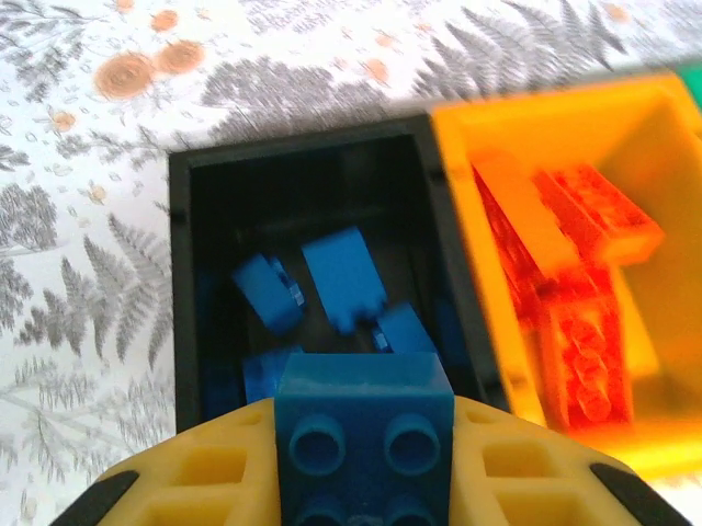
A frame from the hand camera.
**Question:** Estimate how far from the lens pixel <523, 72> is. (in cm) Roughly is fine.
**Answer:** 30 centimeters

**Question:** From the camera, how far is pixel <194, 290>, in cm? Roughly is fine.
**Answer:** 17 centimeters

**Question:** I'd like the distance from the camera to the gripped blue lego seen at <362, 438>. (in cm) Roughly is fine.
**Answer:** 7 centimeters

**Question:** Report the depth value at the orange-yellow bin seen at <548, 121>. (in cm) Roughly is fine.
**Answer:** 20 centimeters

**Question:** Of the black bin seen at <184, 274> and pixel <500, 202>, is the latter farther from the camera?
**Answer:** yes

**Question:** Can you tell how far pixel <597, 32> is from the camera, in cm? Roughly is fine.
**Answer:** 31 centimeters

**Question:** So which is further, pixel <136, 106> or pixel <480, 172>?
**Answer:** pixel <136, 106>

